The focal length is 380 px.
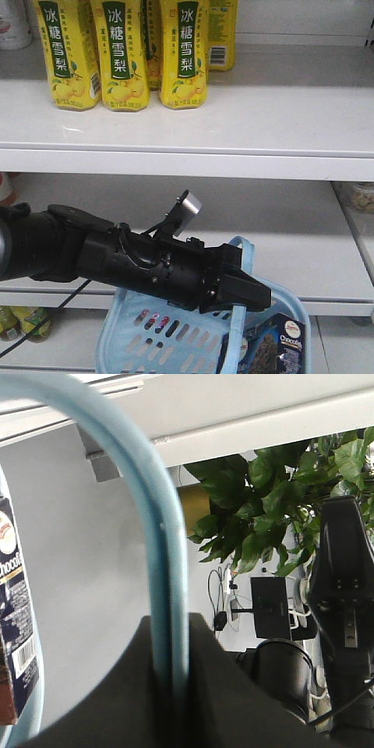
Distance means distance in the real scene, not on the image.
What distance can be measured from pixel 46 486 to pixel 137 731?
4.186 feet

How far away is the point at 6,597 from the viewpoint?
0.206 meters

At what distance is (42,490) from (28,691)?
109.7 centimetres

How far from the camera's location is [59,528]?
1.279m

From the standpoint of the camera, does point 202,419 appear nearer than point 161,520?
No

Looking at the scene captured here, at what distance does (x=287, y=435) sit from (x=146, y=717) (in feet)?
3.812

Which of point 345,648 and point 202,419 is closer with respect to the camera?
point 345,648

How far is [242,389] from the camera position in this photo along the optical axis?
1066 millimetres

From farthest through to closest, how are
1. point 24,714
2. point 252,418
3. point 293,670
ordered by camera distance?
point 252,418, point 293,670, point 24,714

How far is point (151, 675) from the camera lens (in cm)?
8.5

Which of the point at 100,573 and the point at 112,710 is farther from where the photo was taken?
the point at 100,573

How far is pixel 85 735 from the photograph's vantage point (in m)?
0.062

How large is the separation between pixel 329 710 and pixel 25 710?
0.275m

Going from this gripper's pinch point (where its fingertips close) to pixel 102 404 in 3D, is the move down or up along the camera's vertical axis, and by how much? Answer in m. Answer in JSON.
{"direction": "up", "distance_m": 0.059}

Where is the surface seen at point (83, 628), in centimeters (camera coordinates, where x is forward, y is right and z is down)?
(138.5, -37.4, 24.3)

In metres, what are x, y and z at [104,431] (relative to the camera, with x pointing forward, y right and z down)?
(0.083, -0.018, -0.028)

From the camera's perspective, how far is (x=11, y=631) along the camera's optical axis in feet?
0.677

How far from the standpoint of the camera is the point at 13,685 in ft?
0.669

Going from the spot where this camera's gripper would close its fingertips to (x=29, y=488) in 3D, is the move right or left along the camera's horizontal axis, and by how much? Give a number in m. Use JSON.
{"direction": "left", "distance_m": 0.479}

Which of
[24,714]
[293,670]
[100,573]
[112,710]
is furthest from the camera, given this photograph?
[100,573]

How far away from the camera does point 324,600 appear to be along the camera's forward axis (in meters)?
0.323

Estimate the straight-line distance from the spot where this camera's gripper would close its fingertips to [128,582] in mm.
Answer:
1571

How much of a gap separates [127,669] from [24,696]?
0.161 metres

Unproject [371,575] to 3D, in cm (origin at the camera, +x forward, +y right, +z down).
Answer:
(30.9, 14.4, 1.1)

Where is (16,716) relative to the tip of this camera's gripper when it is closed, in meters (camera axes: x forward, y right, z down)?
(0.087, -0.087, 0.059)

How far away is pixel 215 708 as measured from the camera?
71 mm
